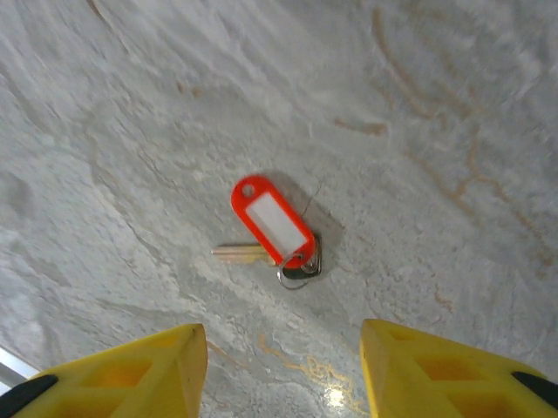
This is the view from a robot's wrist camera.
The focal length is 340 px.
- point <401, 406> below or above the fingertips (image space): below
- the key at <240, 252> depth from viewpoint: 0.16 m
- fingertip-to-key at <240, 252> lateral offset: left: 0.02 m
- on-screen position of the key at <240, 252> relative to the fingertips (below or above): above
